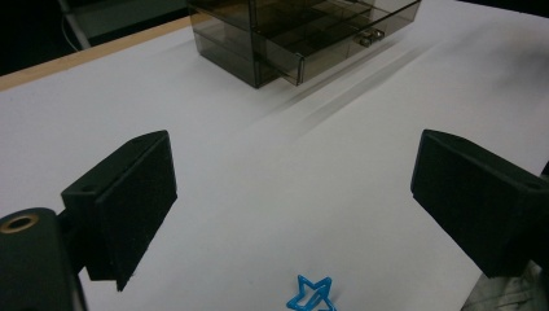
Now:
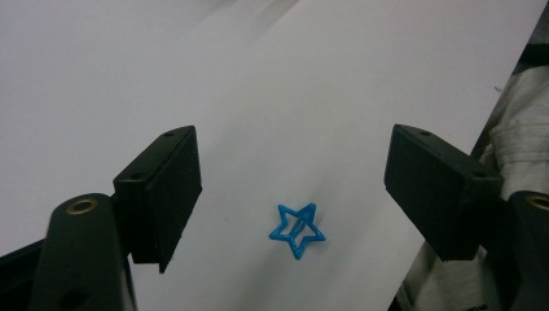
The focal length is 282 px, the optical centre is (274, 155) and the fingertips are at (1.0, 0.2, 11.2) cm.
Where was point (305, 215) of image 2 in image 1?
[322, 289]
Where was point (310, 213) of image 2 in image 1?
[326, 287]
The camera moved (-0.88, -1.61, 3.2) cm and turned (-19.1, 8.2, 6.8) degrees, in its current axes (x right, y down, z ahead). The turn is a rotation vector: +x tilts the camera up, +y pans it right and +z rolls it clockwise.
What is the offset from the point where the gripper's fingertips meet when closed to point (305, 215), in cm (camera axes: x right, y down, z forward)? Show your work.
In image 1: (322, 289)
Lens distortion: small
Corrected for the turn = (322, 289) rotated by (19.1, -8.2, -6.8) degrees = (287, 182)
Shift in y = 182 - 215 = -33 px
Pixels from centre = 182 - 155 = 27 px
Depth = (focal length * move down - pixels from centre * move ahead) / shift = (282 * (-1.61) - 27 * 3.2) / (-33) = (-454.02 - 86.4) / (-33) = -540.42 / (-33) = 16.4 cm
Right of the camera = (x - centre x) * depth / focal length = (305 - 274) * 16.4 / 282 = 1.8 cm
Down from the camera = (y - centre y) * depth / focal length = (215 - 155) * 16.4 / 282 = 3.5 cm
Offset = (right, down, depth) - fingertips = (1.8, 3.5, 16.4) - (1.0, 0.2, 11.2) = (0.8, 3.3, 5.2) cm
Would closing now pinch that exact spot? no
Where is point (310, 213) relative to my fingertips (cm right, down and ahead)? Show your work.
In image 1: (326, 287)
Lens distortion: small
Corrected for the turn = (326, 287) rotated by (19.1, -8.2, -6.8) degrees = (291, 179)
Shift in y = 179 - 213 = -34 px
Pixels from centre = 179 - 155 = 24 px
Depth = (focal length * move down - pixels from centre * move ahead) / shift = (282 * (-1.61) - 24 * 3.2) / (-34) = (-454.02 - 76.8) / (-34) = -530.82 / (-34) = 15.6 cm
Right of the camera = (x - centre x) * depth / focal length = (310 - 274) * 15.6 / 282 = 2.0 cm
Down from the camera = (y - centre y) * depth / focal length = (213 - 155) * 15.6 / 282 = 3.2 cm
Offset = (right, down, depth) - fingertips = (2.0, 3.2, 15.6) - (1.0, 0.2, 11.2) = (1.0, 3.0, 4.4) cm
Would closing now pinch that exact spot? no
